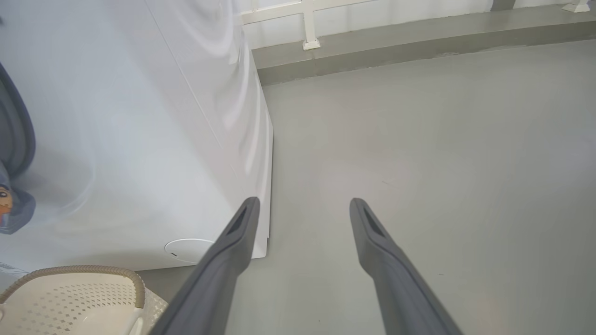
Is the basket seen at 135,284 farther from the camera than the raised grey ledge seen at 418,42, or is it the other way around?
The raised grey ledge
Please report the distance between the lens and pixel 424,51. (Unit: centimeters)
Roughly 79.8 cm
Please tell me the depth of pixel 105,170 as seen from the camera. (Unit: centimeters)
Roughly 22.9 cm
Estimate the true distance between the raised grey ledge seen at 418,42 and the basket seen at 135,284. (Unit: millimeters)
Roughly 1001 mm
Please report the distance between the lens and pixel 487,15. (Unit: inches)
Roughly 32.5 in
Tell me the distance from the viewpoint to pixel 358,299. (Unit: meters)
Roughly 0.354 m
